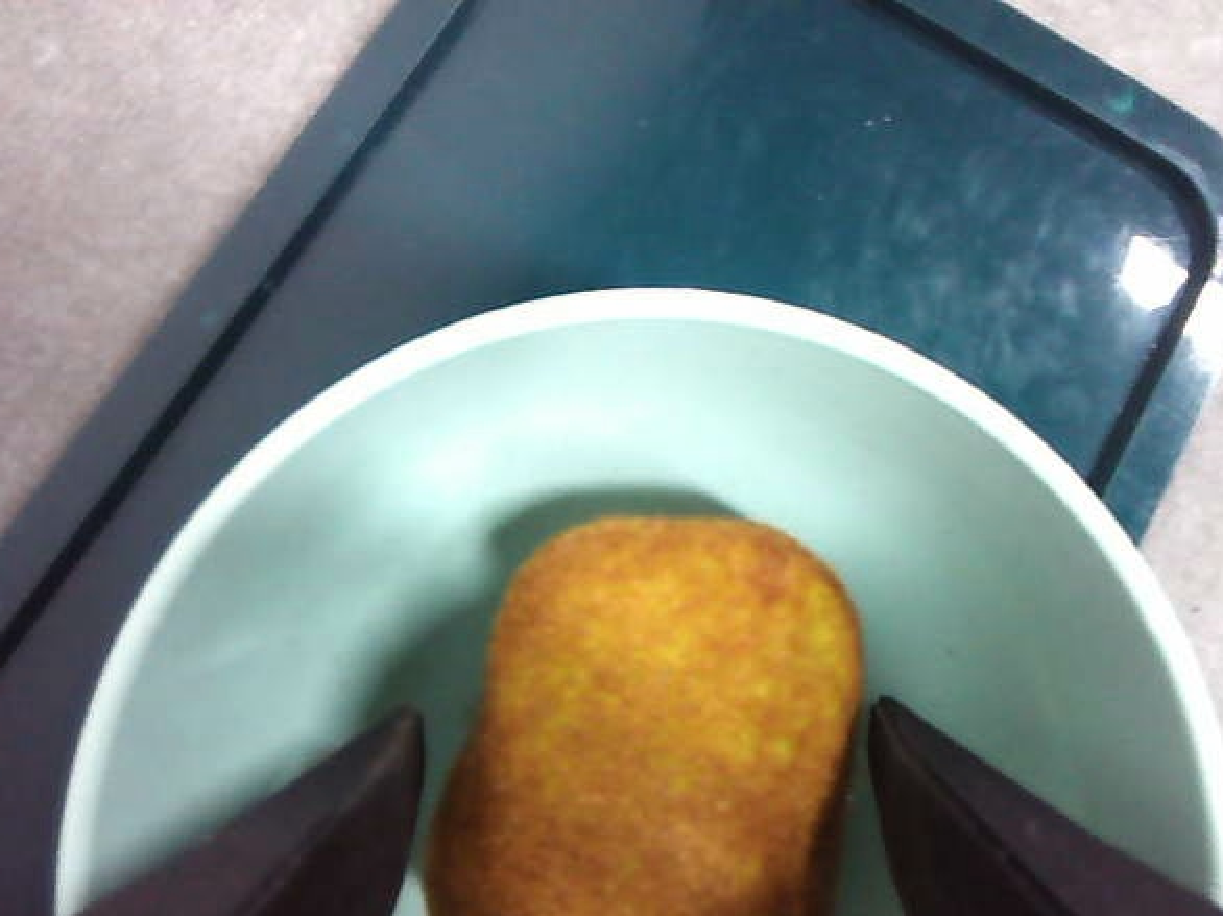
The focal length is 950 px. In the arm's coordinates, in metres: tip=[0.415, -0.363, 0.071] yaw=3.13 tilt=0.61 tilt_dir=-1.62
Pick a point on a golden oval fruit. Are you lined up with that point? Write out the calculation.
Golden oval fruit: pixel (645, 775)
Spot straight below the gripper: (657, 729)
Gap right in the image ≈ -0.001 m
Gap up in the image ≈ -0.006 m
Image right, in the arm's axes = (cos(yaw), sin(yaw)) = (cos(3.13), sin(3.13)) = (-1.000, 0.012)
Image up, in the arm's axes = (-sin(yaw), cos(yaw)) = (-0.012, -1.000)
Move = gap right · image right + gap up · image up = -0.001 · (-1.000, 0.012) + (-0.006) · (-0.012, -1.000) = (0.001, 0.006) m
Goal = tip + move = (0.415, -0.363) + (0.001, 0.006) = (0.416, -0.357) m
Length of the move = √(0.001² + 0.006²) = 0.006 m
Lined up (within 0.02 m)? 0.006 < 0.02, so yes
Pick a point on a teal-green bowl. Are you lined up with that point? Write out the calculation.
Teal-green bowl: pixel (1011, 543)
Spot straight below the gripper: (657, 729)
Gap right in the image ≈ 0.045 m
Gap up in the image ≈ 0.023 m
Image right, in the arm's axes = (cos(yaw), sin(yaw)) = (cos(3.13), sin(3.13)) = (-1.000, 0.012)
Image up, in the arm's axes = (-sin(yaw), cos(yaw)) = (-0.012, -1.000)
Move = gap right · image right + gap up · image up = 0.045 · (-1.000, 0.012) + 0.023 · (-0.012, -1.000) = (-0.045, -0.022) m
Goal = tip + move = (0.415, -0.363) + (-0.045, -0.022) = (0.370, -0.385) m
Length of the move = √((-0.045)² + (-0.022)²) = 0.050 m
Lined up (within 0.02 m)? 0.050 ≥ 0.02, so no
